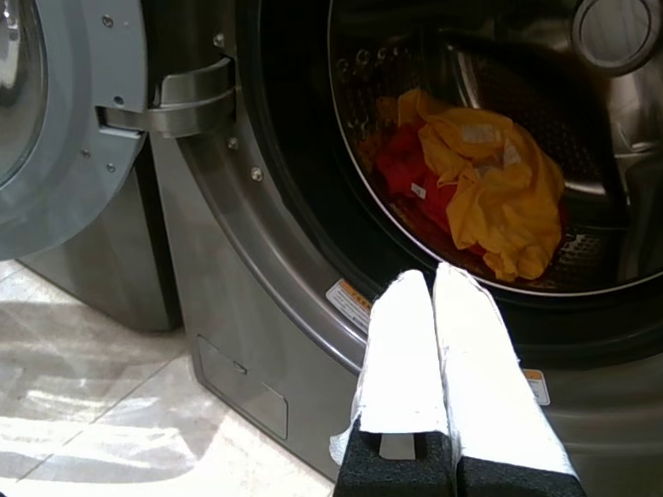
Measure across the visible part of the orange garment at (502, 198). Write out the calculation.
Physical size ~ 24.9 cm
Endpoints: (460, 107), (539, 276)
Size in pixels = sqrt((539 - 460)**2 + (276 - 107)**2) = 187 px
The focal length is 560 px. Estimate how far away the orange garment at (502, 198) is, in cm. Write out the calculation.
Depth = focal length * physical size / size in pixels = 560 * 24.9 / 187 = 74.6 cm
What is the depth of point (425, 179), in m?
0.731
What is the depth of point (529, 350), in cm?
48.5
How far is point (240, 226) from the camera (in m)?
0.558
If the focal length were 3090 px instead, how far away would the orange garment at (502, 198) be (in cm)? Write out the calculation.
Depth = focal length * physical size / size in pixels = 3090 * 24.9 / 187 = 411.4 cm
